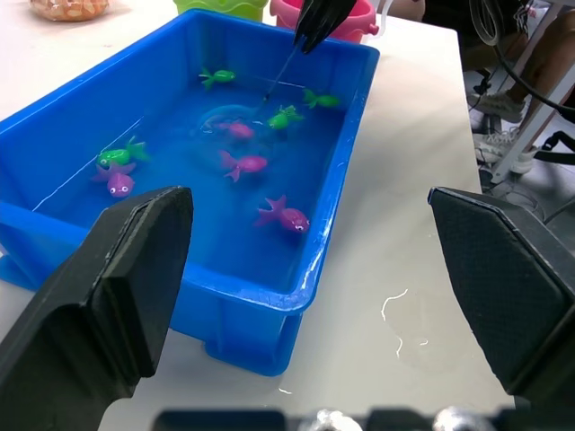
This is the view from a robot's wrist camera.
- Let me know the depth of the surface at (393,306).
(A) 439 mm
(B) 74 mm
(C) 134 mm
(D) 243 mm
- (D)
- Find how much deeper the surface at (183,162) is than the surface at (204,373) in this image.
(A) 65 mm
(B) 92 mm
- (B)
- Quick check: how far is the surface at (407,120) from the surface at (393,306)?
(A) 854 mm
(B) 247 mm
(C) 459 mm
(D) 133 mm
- (B)
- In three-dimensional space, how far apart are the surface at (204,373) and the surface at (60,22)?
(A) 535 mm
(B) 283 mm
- (A)
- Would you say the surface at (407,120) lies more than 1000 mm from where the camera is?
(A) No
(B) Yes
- (A)
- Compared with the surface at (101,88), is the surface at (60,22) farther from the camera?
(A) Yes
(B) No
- (A)
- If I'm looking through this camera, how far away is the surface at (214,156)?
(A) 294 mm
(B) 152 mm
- (A)
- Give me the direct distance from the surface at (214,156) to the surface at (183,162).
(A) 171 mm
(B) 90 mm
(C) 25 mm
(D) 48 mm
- (C)
